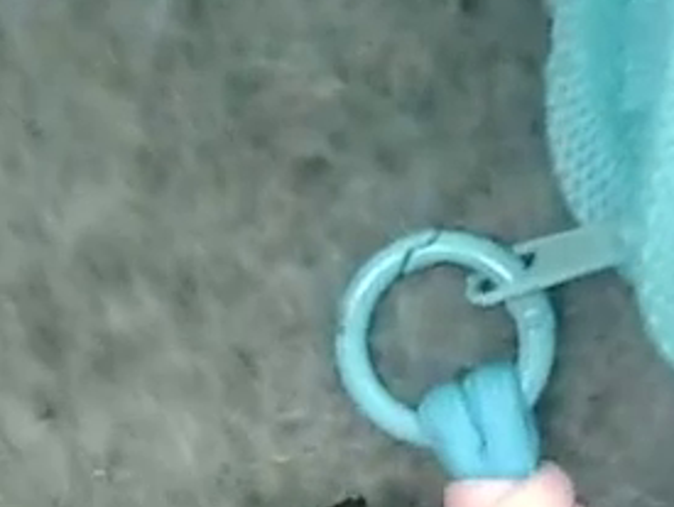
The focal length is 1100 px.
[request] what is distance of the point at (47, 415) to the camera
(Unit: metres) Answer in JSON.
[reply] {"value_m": 0.122}
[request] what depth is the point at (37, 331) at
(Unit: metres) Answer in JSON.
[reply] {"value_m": 0.119}
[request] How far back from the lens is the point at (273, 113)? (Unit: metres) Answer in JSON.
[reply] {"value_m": 0.113}
